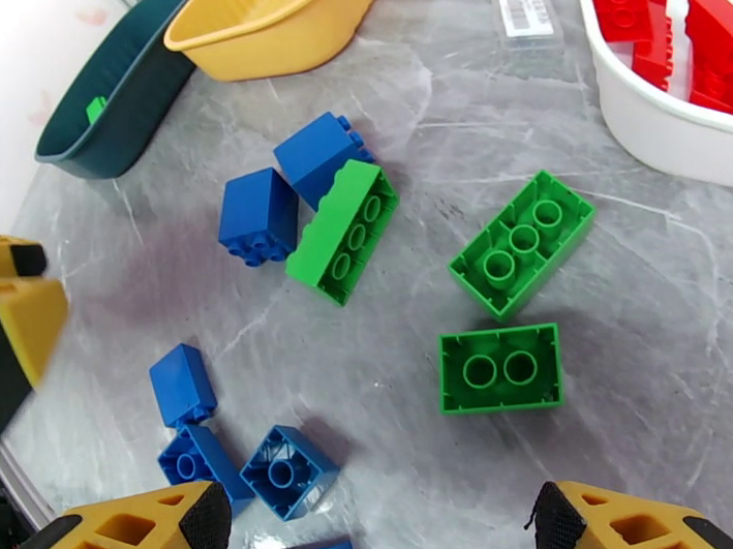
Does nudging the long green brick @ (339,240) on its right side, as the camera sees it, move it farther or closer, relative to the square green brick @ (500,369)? Farther
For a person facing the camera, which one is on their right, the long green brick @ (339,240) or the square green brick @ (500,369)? The long green brick
